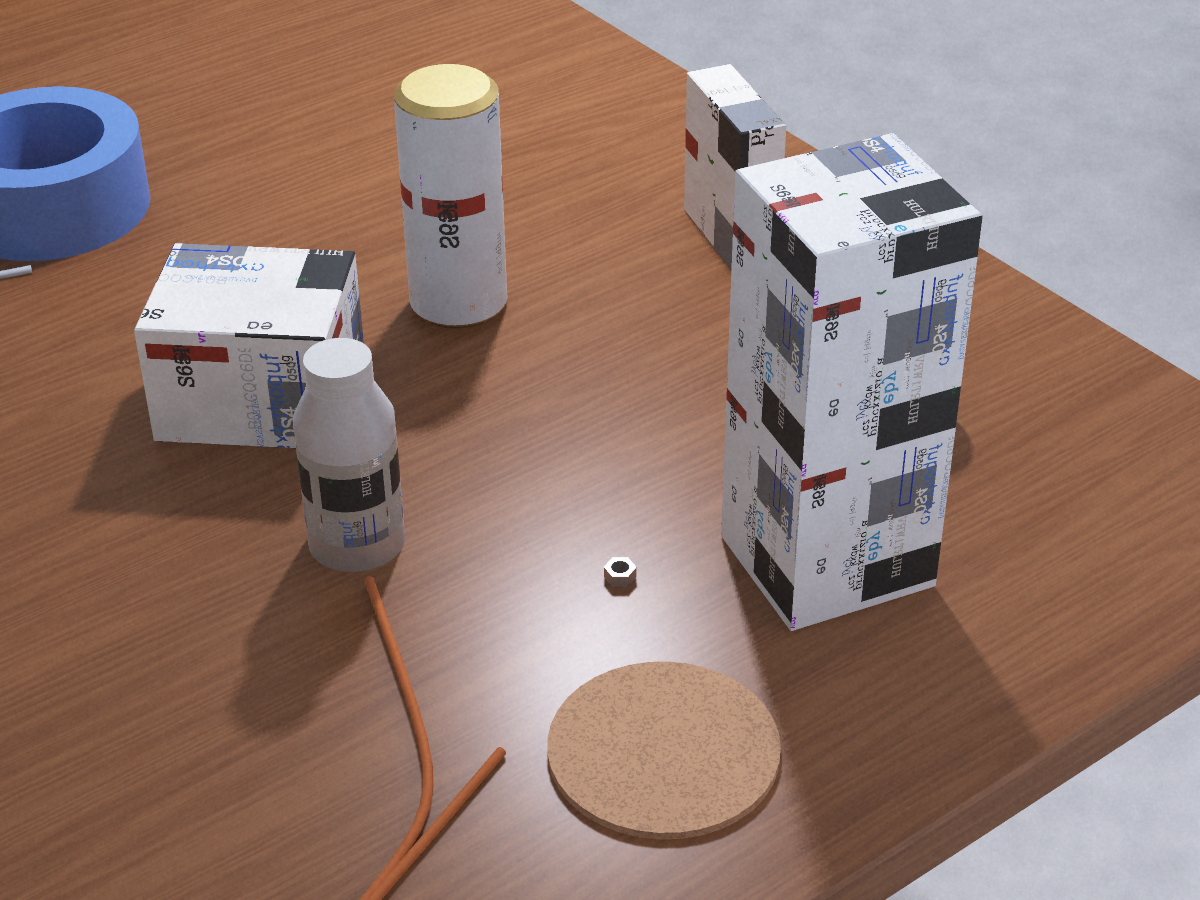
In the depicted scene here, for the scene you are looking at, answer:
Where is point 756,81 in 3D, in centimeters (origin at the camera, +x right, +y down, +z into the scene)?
(20.5, -48.3, 270.5)

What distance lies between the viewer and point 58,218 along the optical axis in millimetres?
1148

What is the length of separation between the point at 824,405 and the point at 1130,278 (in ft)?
5.203

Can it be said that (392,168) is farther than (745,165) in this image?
Yes

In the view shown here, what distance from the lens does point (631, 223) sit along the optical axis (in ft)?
3.900

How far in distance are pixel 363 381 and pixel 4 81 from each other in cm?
54.7

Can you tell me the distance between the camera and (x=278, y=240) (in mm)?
1177

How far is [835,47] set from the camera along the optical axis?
2778 mm

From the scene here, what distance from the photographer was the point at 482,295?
1.095 metres

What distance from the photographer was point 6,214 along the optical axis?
1.143 metres

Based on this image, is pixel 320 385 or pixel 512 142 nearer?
pixel 320 385

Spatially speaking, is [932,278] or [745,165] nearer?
[932,278]

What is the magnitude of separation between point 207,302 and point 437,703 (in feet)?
0.813

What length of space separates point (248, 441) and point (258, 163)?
27.7 cm

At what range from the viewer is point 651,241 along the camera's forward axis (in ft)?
3.850

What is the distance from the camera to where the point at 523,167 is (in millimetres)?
1238

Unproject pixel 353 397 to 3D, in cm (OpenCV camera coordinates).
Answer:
(-10.8, -2.3, 90.4)

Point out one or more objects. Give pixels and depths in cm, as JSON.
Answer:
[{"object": "can", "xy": [452, 194], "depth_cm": 105.1}, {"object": "box", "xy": [844, 374], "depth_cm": 84.1}]
